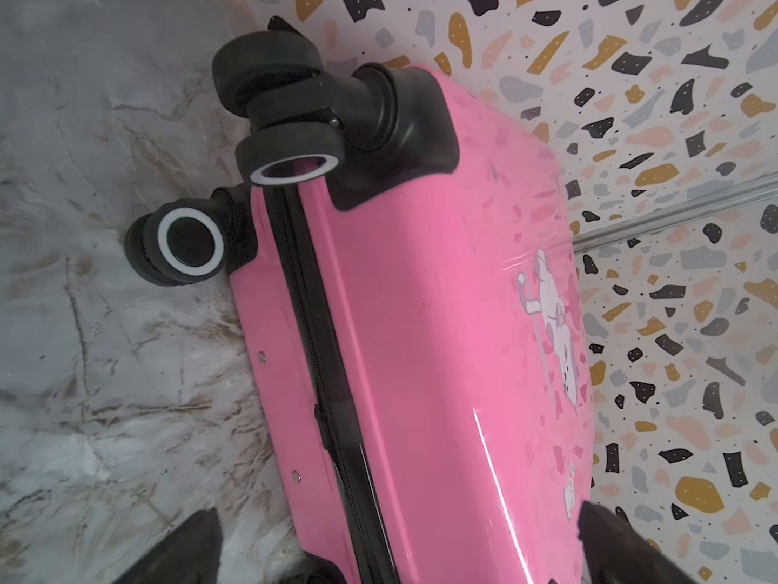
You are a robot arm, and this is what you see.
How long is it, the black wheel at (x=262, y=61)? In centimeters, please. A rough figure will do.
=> approx. 5 cm
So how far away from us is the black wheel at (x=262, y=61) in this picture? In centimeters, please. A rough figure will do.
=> approx. 16 cm
